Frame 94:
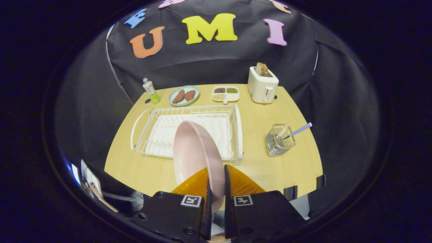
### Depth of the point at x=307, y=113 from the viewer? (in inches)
31.4 inches

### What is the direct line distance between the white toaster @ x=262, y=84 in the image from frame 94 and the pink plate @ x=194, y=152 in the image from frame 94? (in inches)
18.2 inches

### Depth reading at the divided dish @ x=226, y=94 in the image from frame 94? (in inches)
24.9 inches

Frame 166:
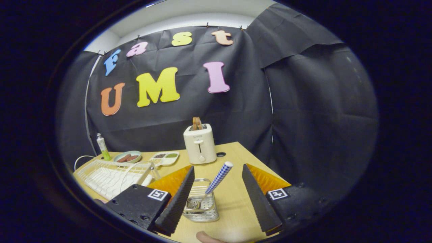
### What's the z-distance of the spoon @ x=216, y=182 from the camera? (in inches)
5.2 inches

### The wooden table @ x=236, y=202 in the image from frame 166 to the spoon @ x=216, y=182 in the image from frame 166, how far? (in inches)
5.9 inches

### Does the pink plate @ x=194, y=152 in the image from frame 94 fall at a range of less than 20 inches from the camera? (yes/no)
yes

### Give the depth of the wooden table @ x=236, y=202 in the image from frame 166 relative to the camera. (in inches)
7.7 inches

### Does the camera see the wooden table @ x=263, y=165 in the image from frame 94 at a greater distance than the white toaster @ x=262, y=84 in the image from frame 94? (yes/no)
no

